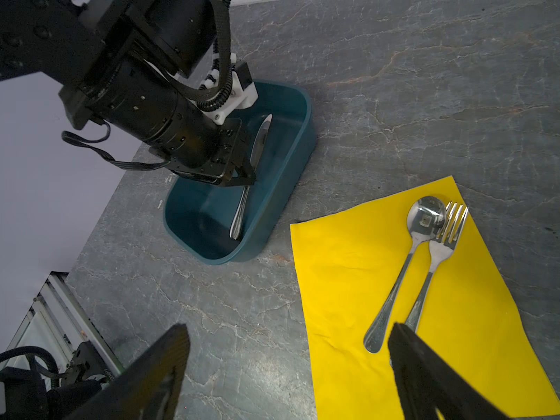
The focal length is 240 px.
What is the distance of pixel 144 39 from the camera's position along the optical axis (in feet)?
0.578

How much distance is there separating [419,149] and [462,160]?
0.152 ft

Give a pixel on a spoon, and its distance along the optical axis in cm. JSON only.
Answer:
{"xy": [402, 277], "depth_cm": 24.9}

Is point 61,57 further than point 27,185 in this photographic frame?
No

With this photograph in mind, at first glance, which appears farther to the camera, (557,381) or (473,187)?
(473,187)

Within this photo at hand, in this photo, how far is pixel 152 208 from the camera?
46.9 centimetres

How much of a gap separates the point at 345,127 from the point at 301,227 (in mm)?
150

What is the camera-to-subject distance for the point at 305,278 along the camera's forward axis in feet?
0.961

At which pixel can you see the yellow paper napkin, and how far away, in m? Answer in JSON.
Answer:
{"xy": [348, 291], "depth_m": 0.268}

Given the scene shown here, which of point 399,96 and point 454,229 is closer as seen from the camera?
point 454,229

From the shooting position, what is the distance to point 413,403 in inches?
3.08

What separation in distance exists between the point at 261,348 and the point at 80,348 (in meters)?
0.346

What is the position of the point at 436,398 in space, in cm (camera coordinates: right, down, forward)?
(4.3, 4.8, 6.4)

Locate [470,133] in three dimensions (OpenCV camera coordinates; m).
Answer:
(0.220, -0.083, 0.262)

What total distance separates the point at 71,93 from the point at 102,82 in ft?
0.092

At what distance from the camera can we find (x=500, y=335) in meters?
0.204

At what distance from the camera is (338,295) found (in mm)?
271

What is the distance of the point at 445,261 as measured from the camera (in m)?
0.236

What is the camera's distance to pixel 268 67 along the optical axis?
44.9 centimetres

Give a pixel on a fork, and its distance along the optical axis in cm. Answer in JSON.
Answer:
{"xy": [435, 261], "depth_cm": 23.9}
